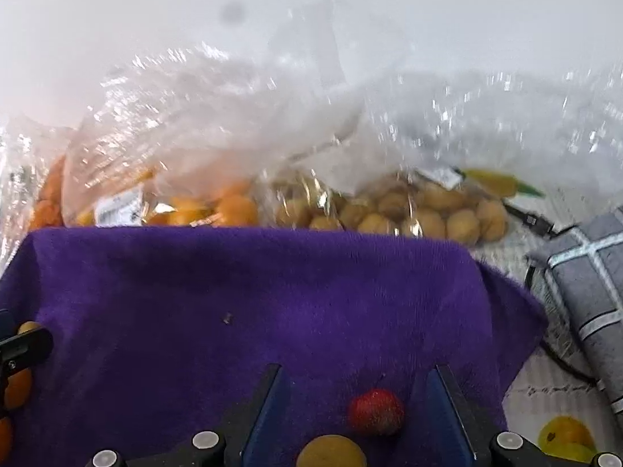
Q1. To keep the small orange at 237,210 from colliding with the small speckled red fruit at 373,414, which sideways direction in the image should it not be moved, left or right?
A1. right

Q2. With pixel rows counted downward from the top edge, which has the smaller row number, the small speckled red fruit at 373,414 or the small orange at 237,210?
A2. the small orange

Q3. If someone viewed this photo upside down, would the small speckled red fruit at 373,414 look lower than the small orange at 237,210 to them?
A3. no

